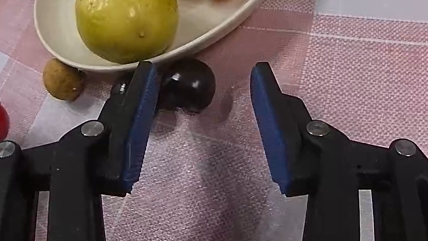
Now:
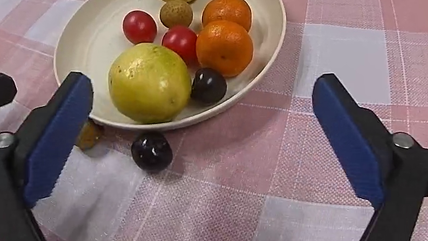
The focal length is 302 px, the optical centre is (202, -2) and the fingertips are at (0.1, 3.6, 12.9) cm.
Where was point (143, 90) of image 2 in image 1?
[103, 21]
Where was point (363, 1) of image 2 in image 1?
out of view
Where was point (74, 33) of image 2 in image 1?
out of view
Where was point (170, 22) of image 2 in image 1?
out of view
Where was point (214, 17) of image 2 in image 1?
out of view
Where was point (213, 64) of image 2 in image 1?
out of view
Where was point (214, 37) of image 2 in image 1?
out of view
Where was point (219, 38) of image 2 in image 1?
out of view
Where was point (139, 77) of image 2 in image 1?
[100, 6]
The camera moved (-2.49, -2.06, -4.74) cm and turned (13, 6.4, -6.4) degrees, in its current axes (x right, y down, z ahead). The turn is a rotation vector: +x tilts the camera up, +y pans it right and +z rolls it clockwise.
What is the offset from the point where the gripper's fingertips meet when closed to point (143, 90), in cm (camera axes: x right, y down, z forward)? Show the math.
Match in image 1: (103, 21)
Lens distortion: small
Corrected for the turn = (103, 21) rotated by (-13, -6.4, 6.4) degrees = (53, 81)
Parallax in x = 53 - 143 = -90 px
Pixels from centre = 53 - 202 = -149 px
Depth = (focal length × move right - pixels from centre × move ahead) / parallax = (302 × (-2.49) - (-149) × (-4.74)) / (-90) = (-751.98 - 706.26) / (-90) = -1458.24 / (-90) = 16.2 cm
Right of the camera ≈ -3.3 cm
Down from the camera ≈ 5.2 cm
Offset = (right, down, depth) - fingertips = (-3.3, 5.2, 16.2) - (0.1, 3.6, 12.9) = (-3.4, 1.6, 3.3) cm
Between the fingers? no
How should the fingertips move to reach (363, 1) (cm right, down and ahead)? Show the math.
Match in image 1: out of view, so can't triangulate
Depth ≈ 26.7 cm
Right of the camera ≈ 15.9 cm
Down from the camera ≈ 0.3 cm
Offset = (right, down, depth) - fingertips = (15.9, 0.3, 26.7) - (0.1, 3.6, 12.9) = (15.8, -3.3, 13.8) cm
Between the fingers? no
